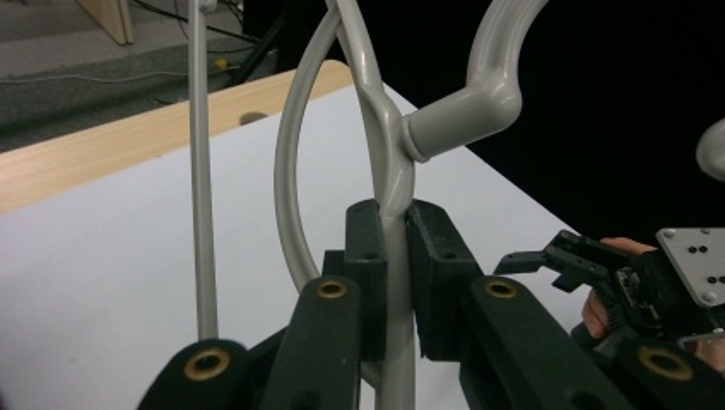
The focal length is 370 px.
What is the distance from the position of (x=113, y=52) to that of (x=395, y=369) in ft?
5.917

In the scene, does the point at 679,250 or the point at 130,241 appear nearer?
the point at 679,250

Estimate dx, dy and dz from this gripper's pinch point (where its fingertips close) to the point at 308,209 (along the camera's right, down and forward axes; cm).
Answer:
(-7.3, -0.1, 33.0)

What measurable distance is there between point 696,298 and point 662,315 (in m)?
0.029

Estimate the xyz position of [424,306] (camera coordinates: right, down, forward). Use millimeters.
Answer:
(13, 21, 78)

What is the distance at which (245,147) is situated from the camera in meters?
0.475

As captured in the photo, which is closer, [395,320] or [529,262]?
[395,320]

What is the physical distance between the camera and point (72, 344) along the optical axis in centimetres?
28.9

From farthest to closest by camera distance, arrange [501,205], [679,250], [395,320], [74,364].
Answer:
[501,205]
[74,364]
[679,250]
[395,320]

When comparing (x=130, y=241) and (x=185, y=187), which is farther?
(x=185, y=187)

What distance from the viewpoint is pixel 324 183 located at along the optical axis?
475 millimetres

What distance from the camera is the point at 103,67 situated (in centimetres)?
138.8

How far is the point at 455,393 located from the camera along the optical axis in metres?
0.355

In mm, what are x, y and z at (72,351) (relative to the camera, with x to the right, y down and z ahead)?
(-224, 114, 286)

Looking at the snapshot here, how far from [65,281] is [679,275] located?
1.563 feet

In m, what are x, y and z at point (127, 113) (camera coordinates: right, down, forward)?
(-0.821, -0.320, 1.293)

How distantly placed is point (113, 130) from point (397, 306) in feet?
1.618

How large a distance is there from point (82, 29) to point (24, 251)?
5.311 ft

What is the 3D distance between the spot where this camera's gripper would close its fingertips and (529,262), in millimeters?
235

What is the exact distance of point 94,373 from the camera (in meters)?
0.282

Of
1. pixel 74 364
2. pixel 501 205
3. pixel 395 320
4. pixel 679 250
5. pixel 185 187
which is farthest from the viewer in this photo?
pixel 501 205

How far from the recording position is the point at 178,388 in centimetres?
4.9

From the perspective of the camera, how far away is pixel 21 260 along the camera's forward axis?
0.315 meters

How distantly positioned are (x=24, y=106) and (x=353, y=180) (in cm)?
130.0

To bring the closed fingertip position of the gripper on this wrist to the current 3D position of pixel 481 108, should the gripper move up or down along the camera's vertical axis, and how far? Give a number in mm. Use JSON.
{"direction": "up", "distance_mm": 32}

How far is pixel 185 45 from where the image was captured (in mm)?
1600

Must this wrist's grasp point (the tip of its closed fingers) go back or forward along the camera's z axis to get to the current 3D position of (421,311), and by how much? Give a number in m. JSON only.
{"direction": "back", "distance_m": 0.032}
